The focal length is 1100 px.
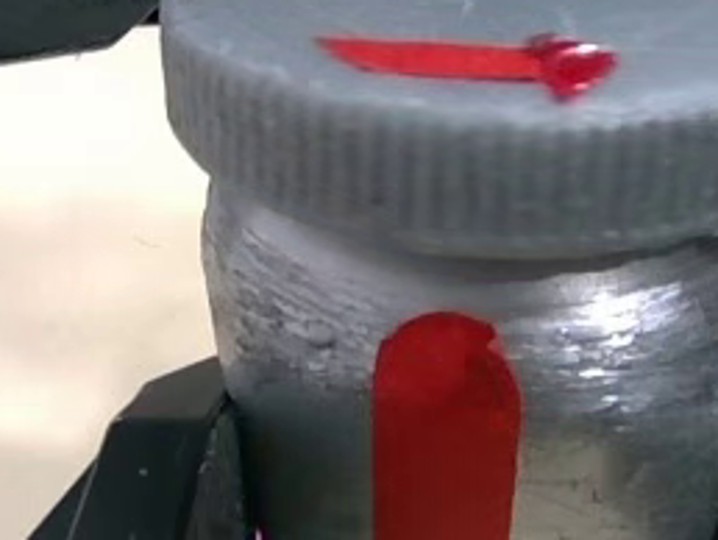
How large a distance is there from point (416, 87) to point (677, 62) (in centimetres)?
1.6

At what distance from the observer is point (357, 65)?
6.5 centimetres

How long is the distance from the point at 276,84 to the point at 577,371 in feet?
0.082

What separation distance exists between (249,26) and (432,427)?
28 millimetres

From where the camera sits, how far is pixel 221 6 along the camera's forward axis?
0.074 metres

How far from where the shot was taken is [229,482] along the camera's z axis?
8.2cm

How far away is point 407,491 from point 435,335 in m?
0.012

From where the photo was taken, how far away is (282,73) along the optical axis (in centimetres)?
6.4

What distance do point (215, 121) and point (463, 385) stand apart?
22mm

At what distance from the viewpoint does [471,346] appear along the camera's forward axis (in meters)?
0.067

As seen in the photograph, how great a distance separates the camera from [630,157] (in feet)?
0.198

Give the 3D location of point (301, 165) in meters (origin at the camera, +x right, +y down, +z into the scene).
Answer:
(-0.003, -0.006, 0.065)

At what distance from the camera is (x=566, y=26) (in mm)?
70

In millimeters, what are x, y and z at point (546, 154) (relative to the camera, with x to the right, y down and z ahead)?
(10, -6, 60)

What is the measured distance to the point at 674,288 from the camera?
67 mm

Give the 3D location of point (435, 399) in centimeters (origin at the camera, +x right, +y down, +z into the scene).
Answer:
(0.5, 0.8, 6.9)

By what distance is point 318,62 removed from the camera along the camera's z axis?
6.6cm

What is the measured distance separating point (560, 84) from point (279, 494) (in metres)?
0.038
